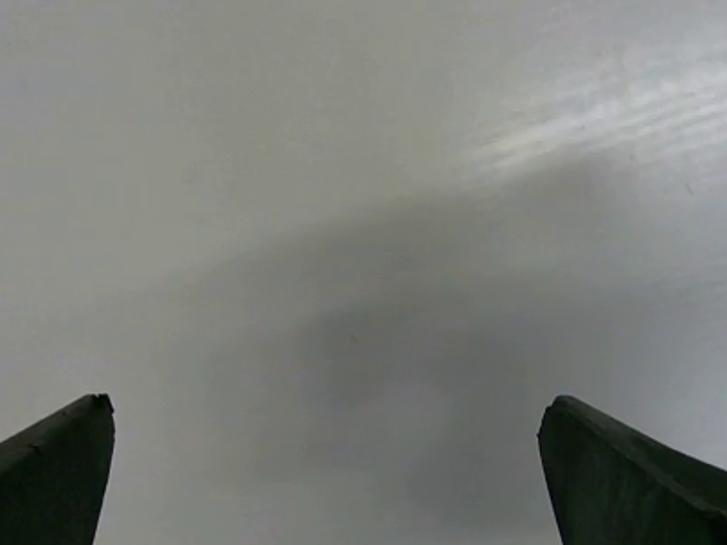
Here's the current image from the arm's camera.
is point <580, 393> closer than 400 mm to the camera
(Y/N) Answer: Y.
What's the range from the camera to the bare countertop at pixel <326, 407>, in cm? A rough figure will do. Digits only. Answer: 28
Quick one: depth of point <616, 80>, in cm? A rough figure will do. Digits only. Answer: 24
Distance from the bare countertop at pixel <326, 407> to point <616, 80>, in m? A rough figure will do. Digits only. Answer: 0.16
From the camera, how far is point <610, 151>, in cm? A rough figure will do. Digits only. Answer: 24
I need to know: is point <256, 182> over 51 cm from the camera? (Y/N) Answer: N.
